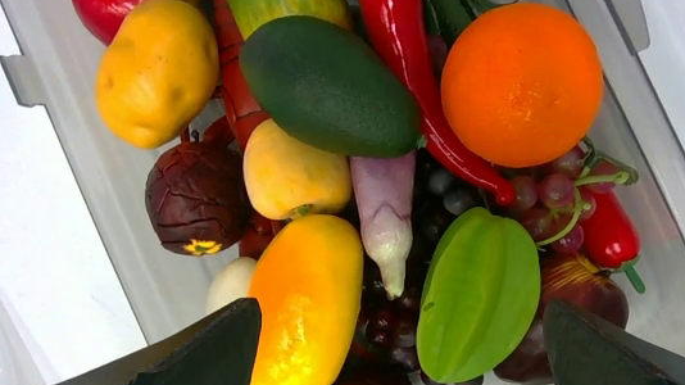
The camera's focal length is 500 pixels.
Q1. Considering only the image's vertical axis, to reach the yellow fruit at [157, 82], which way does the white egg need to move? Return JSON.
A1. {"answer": "up"}

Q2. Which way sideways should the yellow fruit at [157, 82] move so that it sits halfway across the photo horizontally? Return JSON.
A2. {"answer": "right"}

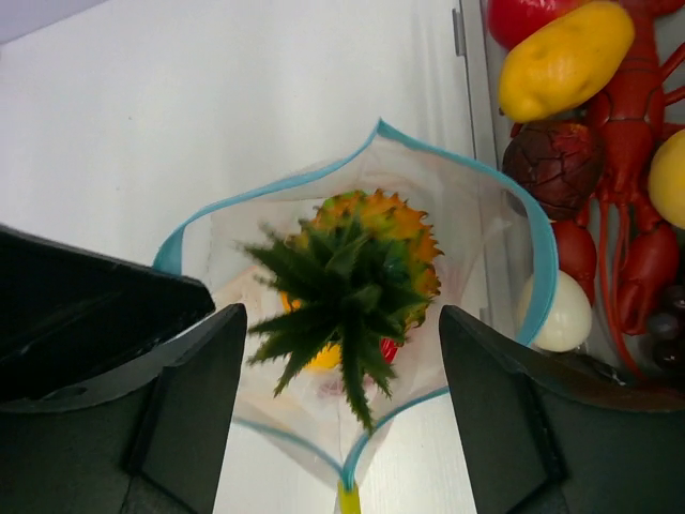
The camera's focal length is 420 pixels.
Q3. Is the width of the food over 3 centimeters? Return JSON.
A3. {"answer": true}

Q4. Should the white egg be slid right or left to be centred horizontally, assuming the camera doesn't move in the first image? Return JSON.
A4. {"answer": "right"}

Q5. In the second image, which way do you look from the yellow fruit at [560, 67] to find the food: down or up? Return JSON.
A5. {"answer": "down"}

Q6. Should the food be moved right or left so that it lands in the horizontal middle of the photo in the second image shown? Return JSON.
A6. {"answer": "left"}

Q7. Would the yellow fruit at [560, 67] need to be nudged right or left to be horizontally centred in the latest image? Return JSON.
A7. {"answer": "left"}

